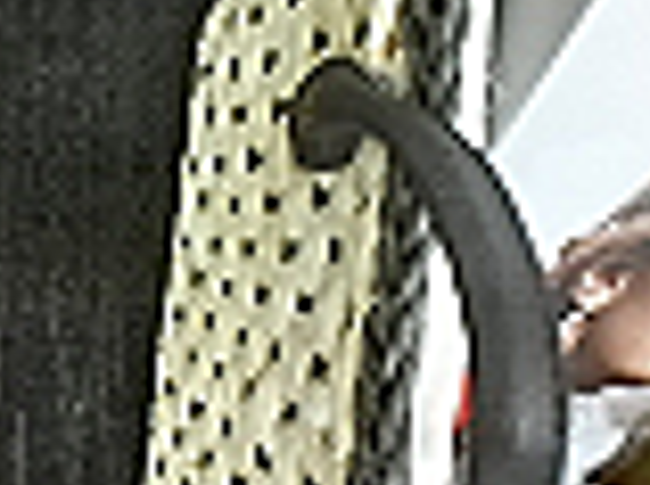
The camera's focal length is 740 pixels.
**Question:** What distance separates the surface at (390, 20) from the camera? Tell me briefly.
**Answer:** Roughly 169 mm from the viewpoint.

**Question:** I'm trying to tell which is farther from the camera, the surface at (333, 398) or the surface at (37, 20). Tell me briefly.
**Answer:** That would be the surface at (37, 20).

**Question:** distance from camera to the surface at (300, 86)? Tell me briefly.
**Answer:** 205 mm, roughly.

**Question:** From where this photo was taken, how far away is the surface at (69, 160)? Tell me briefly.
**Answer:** I'd say 283 mm.

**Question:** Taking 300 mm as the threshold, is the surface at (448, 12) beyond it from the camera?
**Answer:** nope

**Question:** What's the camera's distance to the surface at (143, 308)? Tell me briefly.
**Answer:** 299 mm, roughly.

